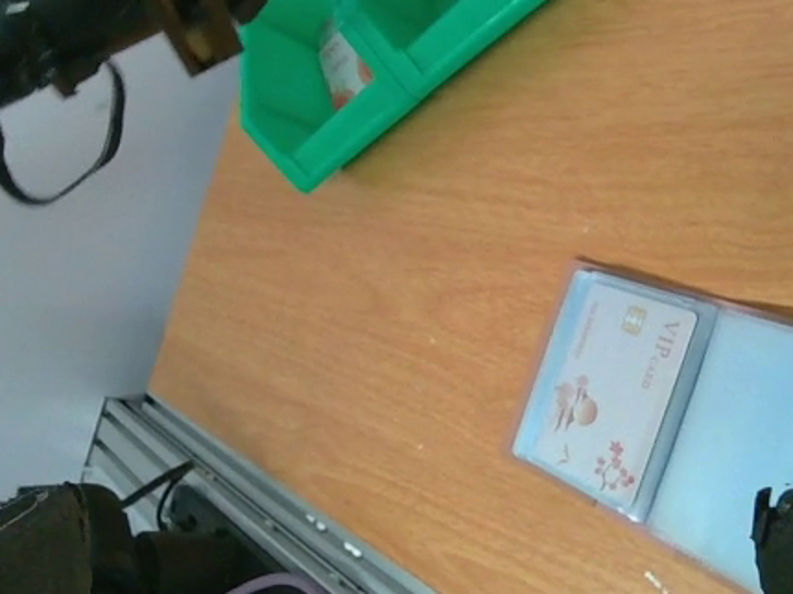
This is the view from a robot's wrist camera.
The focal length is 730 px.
What's the real length of the pale credit card at <618, 342>, longest dimension?
Answer: 8.8cm
